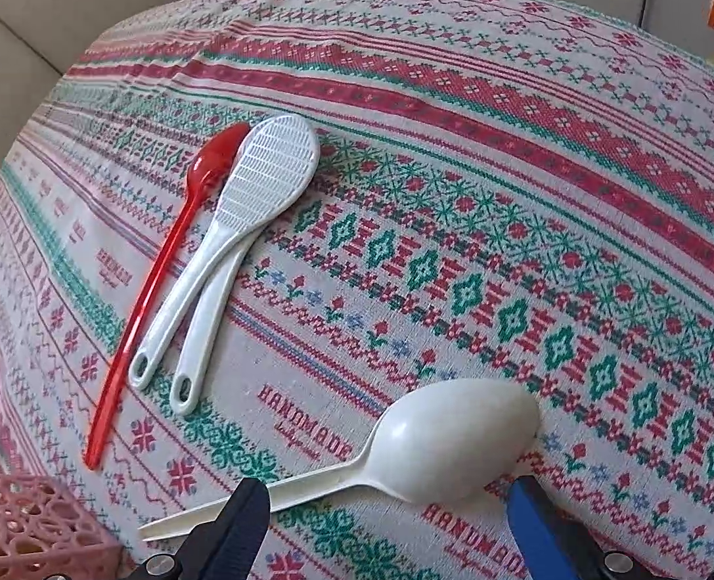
If I'm looking through this camera, how far away is the surface at (105, 134) (cm)? Roughly is fine. Number only.
Answer: 28
Estimate the distance between the camera and the surface at (83, 239). (Unit: cm) Roughly is fine. Number only.
Answer: 22
Which is nearer in depth, the surface at (167, 531) or the surface at (67, 215)?
Answer: surface at (167, 531)
Report the depth value at the surface at (546, 425). (Unit: cm) Roughly is fine. Number only.
Answer: 11
Compute the depth of the surface at (402, 291) in camera coordinates. (Unit: cm) Roughly is fine. Number only.
Answer: 14
i need the depth for the surface at (651, 337)
(Unit: cm) Roughly is fine. Number only.
Answer: 11
